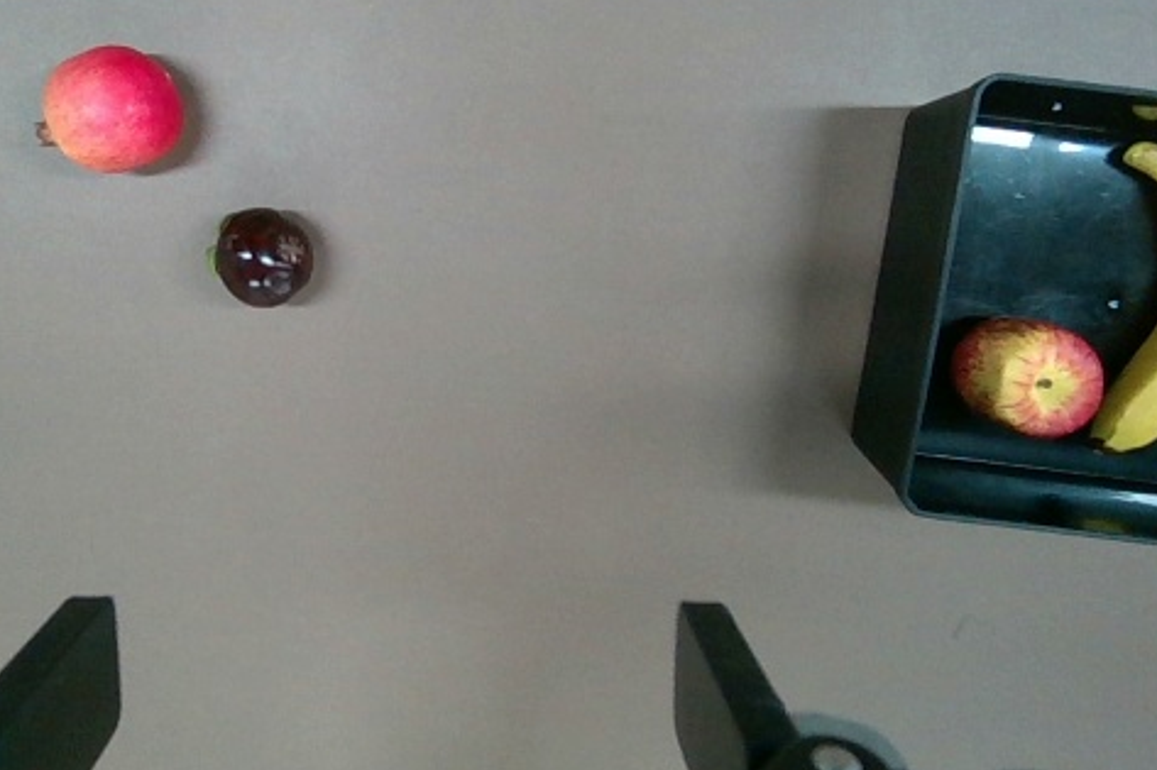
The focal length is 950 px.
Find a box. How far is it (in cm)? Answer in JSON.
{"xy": [1021, 218], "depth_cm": 59.7}
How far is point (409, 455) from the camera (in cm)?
63.1
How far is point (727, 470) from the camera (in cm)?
62.4
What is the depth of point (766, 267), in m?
0.61
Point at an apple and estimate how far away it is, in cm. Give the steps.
Pixel: (1026, 372)
Endpoints: (1005, 424), (1051, 323)
Size in pixels = sqrt((1051 - 1005)**2 + (424 - 323)**2) = 111 px
Actual size ~ 6.5 cm
Depth = focal length * actual size / size in pixels = 950 * 6.5 / 111 = 55.6 cm
